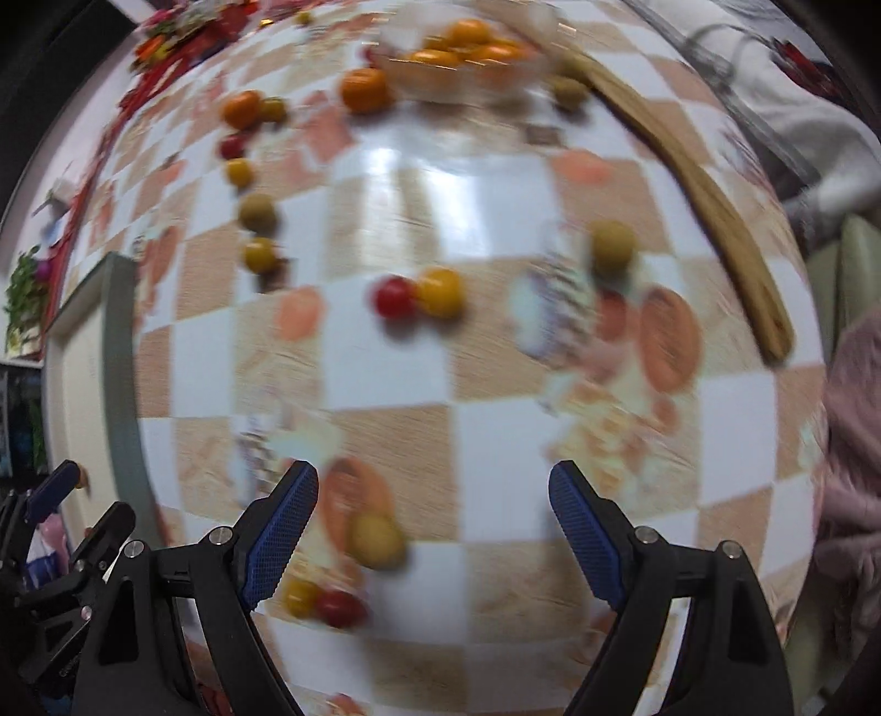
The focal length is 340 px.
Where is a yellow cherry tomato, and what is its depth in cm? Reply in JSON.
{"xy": [439, 287], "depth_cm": 13.8}
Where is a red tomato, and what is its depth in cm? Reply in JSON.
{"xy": [392, 294], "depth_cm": 14.2}
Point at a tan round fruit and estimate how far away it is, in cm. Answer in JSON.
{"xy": [378, 543], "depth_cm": 13.0}
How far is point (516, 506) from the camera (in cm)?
14.2
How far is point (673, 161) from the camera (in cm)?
13.0
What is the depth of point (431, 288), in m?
0.139
